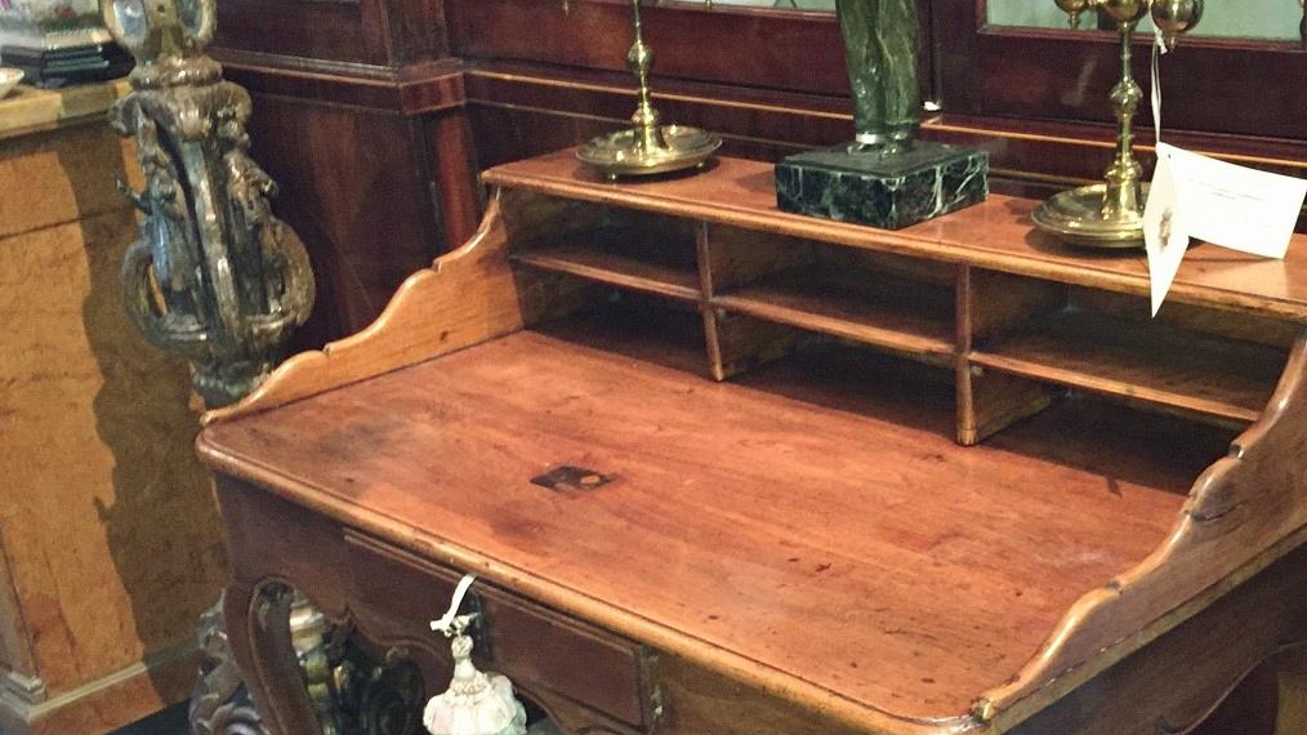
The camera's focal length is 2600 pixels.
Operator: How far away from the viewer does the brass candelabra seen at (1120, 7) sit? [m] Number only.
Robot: 1.87
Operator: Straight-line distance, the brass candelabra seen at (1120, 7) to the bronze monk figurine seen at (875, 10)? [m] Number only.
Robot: 0.23
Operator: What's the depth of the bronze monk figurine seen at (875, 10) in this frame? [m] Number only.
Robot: 2.01
